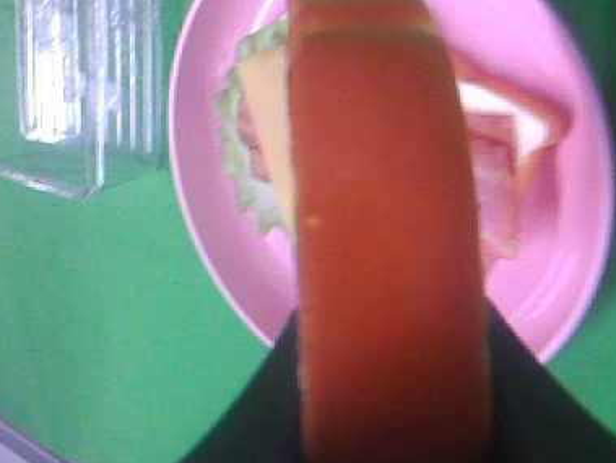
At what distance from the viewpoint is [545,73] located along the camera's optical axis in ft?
0.967

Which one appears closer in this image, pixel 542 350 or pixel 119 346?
pixel 542 350

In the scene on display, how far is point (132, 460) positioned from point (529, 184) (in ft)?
1.063

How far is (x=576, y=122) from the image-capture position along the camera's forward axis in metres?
0.290

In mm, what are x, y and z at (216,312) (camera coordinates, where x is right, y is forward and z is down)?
(-48, 445, 43)

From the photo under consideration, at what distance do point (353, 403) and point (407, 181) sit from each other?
0.021m

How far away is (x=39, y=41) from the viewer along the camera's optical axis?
486mm

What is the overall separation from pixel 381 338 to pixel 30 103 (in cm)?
46.9

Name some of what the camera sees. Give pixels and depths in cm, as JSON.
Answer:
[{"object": "top bread slice", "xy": [386, 262], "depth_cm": 7.5}]

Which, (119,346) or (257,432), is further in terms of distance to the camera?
(119,346)

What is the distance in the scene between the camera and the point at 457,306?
0.253 ft

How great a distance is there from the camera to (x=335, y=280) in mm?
76

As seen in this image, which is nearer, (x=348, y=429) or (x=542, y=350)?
(x=348, y=429)

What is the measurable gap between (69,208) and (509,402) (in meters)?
0.449

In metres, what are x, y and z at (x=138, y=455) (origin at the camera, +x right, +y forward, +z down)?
(-0.099, 0.511, 0.131)

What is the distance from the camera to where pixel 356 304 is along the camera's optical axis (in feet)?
0.249

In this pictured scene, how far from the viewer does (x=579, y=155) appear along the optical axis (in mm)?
293

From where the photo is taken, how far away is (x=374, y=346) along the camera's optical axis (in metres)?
0.077
